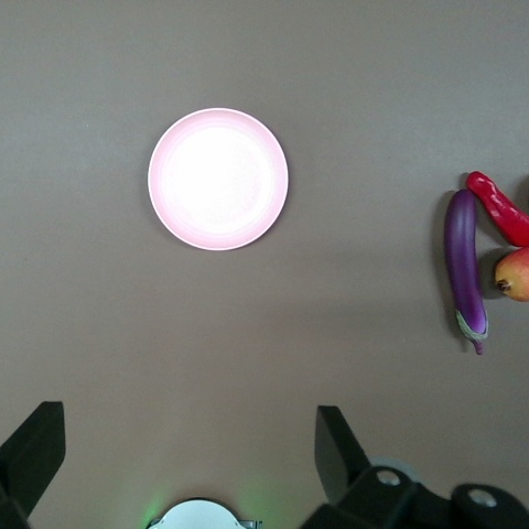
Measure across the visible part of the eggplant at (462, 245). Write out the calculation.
Actual size ≈ 22.5 cm
Opposite edges: (457, 192), (471, 340)
Apparent size = sqrt((471 - 457)^2 + (340 - 192)^2) = 149 px
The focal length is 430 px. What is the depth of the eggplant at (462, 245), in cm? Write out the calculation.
Depth = focal length * actual size / apparent size = 430 * 22.5 / 149 = 64.9 cm
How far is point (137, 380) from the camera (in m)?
0.69
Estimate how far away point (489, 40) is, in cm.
59.0
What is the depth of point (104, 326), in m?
0.67
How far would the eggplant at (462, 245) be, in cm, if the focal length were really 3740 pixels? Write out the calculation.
Depth = focal length * actual size / apparent size = 3740 * 22.5 / 149 = 564.8 cm
